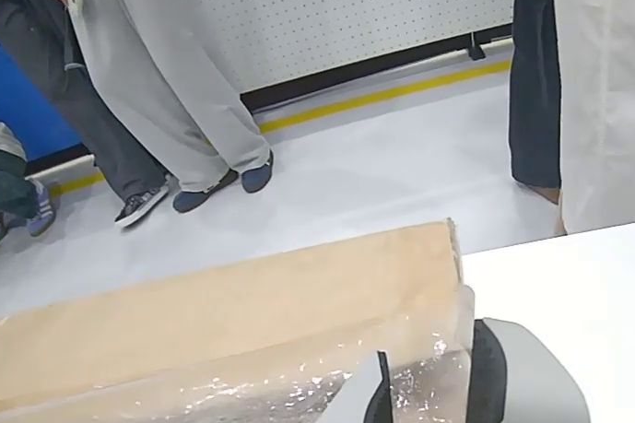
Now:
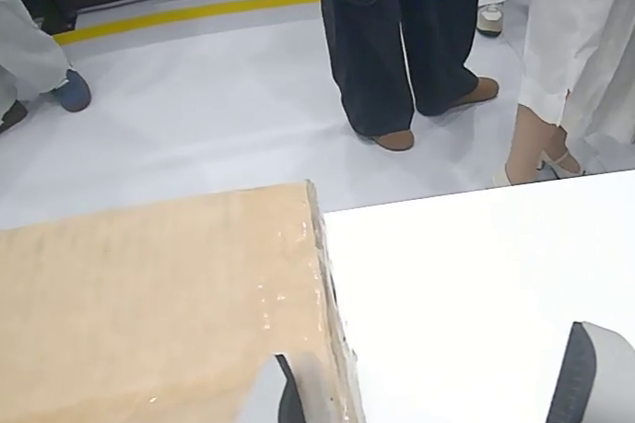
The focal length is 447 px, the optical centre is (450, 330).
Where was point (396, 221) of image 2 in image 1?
[528, 259]
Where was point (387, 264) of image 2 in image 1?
[520, 296]
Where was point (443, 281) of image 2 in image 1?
[572, 310]
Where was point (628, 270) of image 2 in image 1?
out of view
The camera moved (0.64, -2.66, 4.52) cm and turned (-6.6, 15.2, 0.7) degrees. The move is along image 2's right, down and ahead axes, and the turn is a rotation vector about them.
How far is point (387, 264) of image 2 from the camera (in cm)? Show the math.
Match in image 1: (520, 296)
Lens distortion: small
With the camera's turn undone = (520, 296) rotated by (6.6, -15.2, -0.7) degrees = (400, 243)
Parallax in y = 243 - 264 = -21 px
Pixels from centre = 243 - 330 = -87 px
Depth = (focal length * move down - pixels from centre * move ahead) / parallax = (447 * (-2.66) - (-87) * 4.52) / (-21) = (-1189.02 - (-393.24)) / (-21) = -795.78 / (-21) = 37.9 cm
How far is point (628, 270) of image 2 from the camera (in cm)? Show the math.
Match in image 1: out of view, so can't triangulate
Estimated depth ≈ 38.6 cm
